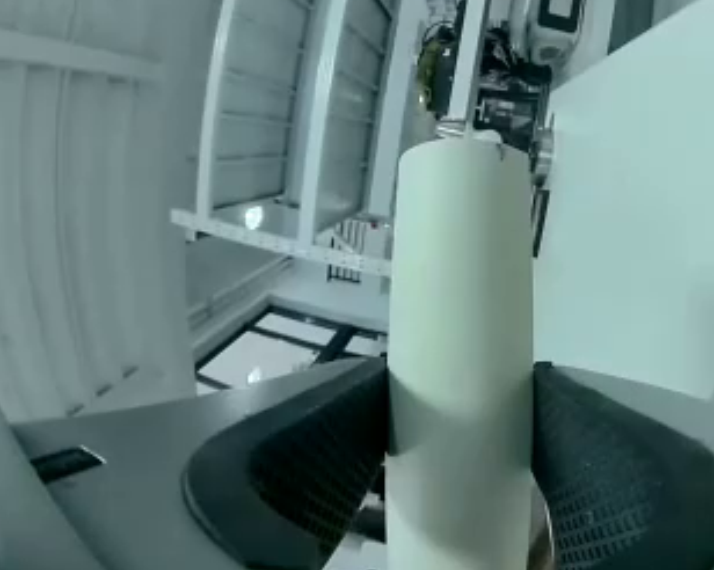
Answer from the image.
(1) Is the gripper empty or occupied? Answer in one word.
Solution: Occupied
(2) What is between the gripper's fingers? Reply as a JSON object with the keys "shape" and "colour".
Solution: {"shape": "cylinder", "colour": "off-white"}
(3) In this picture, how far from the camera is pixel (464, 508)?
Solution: Around 9.6 centimeters.
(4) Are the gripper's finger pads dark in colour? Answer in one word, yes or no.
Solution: Yes
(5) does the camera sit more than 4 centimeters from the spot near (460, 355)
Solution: Yes.
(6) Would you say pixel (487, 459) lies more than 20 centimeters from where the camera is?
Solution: No.
